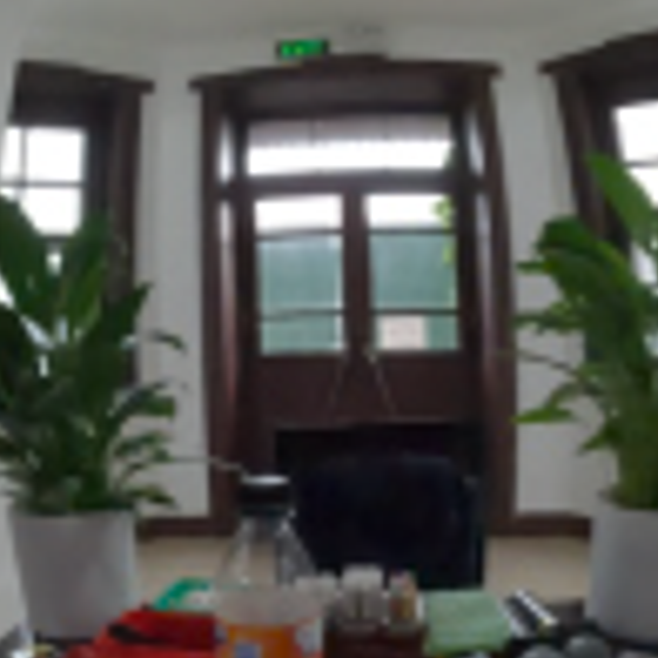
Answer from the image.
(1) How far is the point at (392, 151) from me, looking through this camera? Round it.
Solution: 397 centimeters.
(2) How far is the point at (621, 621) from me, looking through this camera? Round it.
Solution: 55 centimeters.
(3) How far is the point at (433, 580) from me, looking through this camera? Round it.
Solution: 98 centimeters.
